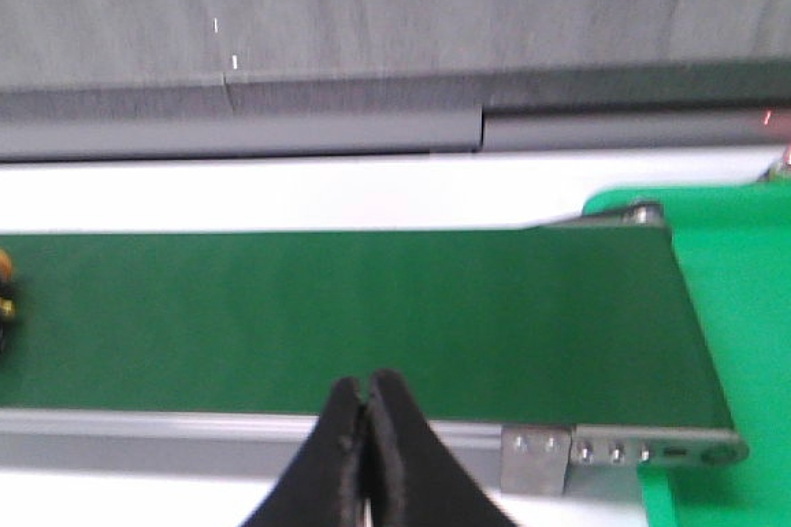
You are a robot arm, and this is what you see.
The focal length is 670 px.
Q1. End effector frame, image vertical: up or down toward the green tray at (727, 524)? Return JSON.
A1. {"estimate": "down"}

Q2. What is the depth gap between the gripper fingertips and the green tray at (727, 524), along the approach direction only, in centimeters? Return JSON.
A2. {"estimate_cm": 18.3}

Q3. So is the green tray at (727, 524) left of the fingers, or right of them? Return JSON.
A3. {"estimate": "right"}

